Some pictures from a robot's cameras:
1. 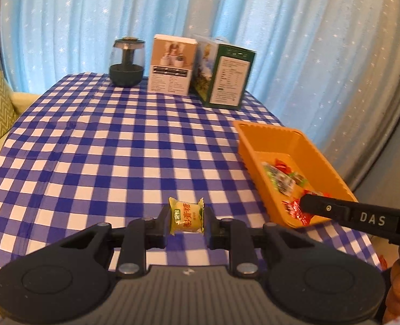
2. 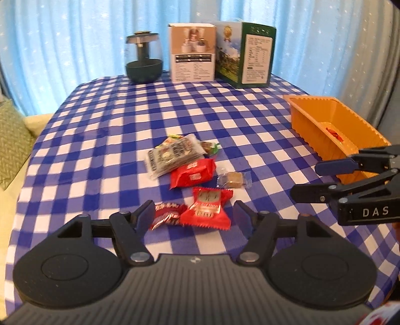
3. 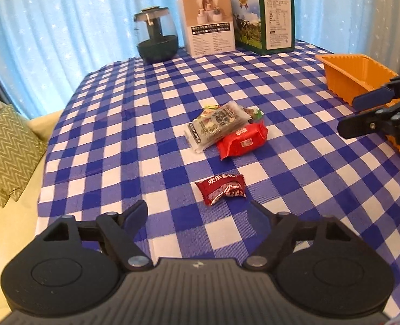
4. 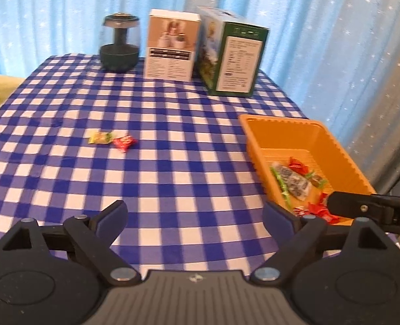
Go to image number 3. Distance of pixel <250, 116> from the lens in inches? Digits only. 10.1
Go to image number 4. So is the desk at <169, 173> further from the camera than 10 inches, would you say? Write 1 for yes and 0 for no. 1
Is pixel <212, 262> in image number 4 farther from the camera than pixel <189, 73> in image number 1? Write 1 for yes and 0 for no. 0
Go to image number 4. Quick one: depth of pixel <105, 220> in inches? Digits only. 4.1
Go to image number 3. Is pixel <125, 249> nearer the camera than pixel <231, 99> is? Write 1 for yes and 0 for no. 1
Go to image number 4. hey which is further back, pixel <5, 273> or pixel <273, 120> pixel <273, 120>
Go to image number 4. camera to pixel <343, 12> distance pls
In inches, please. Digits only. 27.7
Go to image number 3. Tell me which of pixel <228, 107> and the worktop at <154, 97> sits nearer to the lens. pixel <228, 107>
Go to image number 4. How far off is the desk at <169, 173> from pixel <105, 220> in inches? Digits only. 12.3
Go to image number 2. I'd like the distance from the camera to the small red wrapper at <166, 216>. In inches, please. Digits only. 7.9
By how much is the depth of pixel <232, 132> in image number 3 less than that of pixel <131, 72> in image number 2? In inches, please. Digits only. 10.6
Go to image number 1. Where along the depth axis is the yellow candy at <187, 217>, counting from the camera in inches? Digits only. 5.6
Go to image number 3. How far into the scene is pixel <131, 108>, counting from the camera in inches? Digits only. 13.9
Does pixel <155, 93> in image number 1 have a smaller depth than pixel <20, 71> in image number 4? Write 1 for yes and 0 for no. 1
